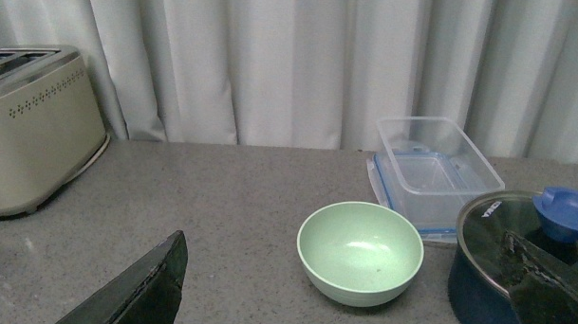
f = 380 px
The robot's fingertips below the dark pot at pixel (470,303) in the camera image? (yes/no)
No.
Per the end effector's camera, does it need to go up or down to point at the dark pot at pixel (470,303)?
Down.
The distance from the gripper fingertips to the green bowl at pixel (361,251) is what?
36.6 centimetres.
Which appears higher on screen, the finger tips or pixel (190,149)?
Pixel (190,149).
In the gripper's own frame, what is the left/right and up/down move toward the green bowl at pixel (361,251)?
Right: 5.9 centimetres, down: 25.4 centimetres.
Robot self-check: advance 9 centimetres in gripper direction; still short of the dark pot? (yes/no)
Yes.
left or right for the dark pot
Right.
